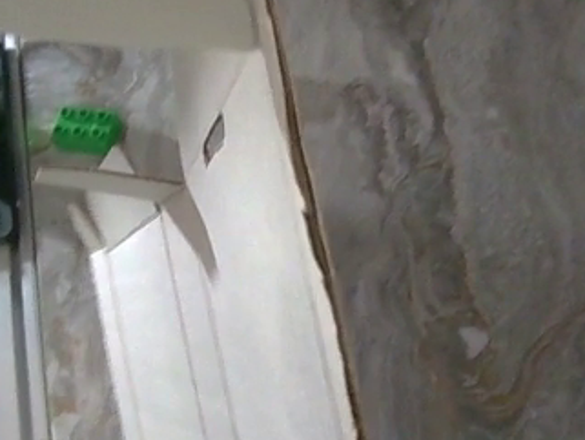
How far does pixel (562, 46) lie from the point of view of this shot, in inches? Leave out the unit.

22.5

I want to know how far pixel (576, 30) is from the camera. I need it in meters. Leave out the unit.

0.576

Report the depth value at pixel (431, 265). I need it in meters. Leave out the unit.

0.503

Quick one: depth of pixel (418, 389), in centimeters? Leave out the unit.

46.8

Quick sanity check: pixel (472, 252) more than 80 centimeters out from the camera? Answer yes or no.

No.

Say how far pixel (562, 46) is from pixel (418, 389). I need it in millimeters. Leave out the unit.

298

